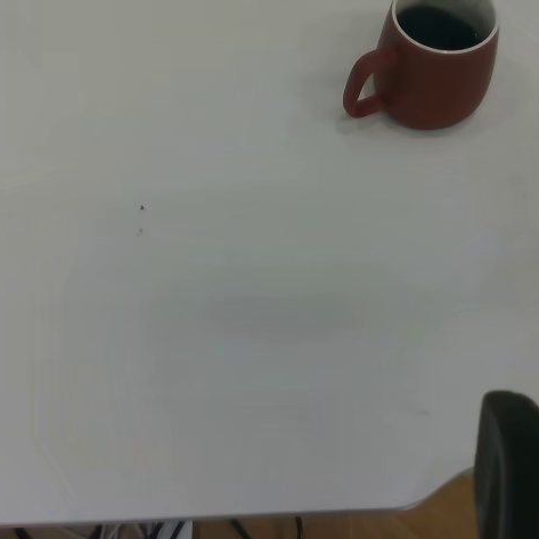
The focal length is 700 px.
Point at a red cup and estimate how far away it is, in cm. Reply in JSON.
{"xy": [435, 74], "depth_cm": 52.0}
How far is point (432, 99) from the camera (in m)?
0.543
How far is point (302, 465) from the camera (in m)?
0.461
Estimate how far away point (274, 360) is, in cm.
49.3
